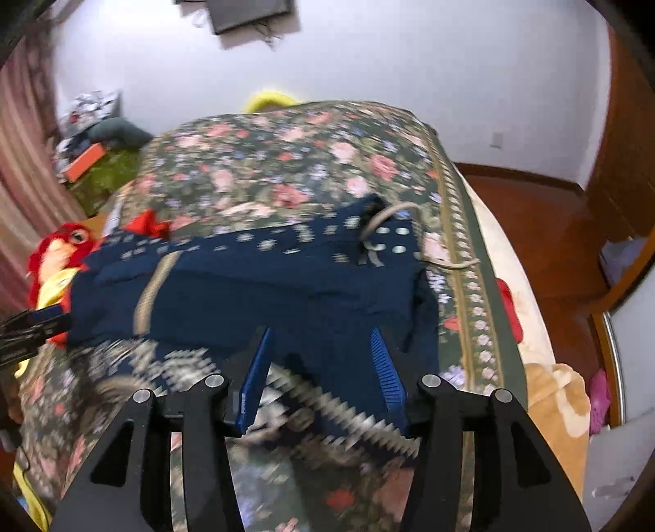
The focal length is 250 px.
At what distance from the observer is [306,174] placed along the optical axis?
14.84 inches

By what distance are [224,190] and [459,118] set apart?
4.119 feet

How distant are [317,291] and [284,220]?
12.8 cm

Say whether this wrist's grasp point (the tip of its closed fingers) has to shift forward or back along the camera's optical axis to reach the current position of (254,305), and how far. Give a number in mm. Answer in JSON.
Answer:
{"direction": "forward", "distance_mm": 57}

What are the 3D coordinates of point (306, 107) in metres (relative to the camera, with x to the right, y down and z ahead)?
(-0.032, -0.425, 0.556)

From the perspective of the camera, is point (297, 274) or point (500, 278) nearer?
point (297, 274)

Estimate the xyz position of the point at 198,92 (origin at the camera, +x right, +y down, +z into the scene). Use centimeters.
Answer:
(-67.3, -99.8, 102.5)

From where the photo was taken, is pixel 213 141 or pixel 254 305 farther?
pixel 213 141

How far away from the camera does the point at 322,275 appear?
7.89 inches

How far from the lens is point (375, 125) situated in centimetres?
43.8

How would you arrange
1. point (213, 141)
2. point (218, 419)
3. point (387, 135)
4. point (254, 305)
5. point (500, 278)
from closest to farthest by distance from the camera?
point (218, 419) → point (254, 305) → point (500, 278) → point (387, 135) → point (213, 141)

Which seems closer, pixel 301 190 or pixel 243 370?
pixel 243 370

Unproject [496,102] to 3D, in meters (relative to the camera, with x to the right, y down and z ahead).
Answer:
(0.937, -0.891, 0.854)

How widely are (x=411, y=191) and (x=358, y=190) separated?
0.086 metres

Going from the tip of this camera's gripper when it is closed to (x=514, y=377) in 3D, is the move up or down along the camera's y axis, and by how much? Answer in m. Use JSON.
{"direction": "down", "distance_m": 0.056}

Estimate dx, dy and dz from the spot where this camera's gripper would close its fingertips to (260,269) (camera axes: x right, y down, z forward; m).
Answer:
(-0.049, -0.038, 0.074)

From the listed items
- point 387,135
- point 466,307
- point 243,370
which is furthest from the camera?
point 387,135

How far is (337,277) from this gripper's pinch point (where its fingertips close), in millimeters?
79

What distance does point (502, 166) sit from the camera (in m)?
1.144

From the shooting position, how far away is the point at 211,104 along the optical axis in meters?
1.093

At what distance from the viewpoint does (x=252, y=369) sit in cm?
8.3

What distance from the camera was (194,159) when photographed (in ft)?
1.560

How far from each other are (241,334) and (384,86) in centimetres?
128.9

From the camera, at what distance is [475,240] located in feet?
0.985

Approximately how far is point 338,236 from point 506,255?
279 millimetres

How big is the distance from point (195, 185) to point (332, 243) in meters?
0.398

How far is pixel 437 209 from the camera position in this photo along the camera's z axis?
0.343 metres
